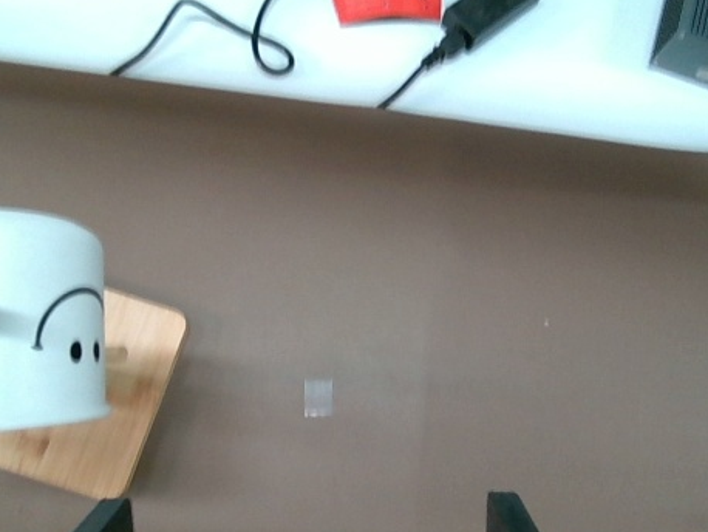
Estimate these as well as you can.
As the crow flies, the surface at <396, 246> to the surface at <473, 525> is 24.8 centimeters.
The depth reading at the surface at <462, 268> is 55.1 centimeters.
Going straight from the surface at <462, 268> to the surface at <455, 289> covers 2.2 centimeters.
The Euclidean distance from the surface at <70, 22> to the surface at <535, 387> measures 56.9 centimeters.
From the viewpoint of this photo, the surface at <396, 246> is 55.2 centimeters away.
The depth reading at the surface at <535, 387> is 52.7 centimeters.
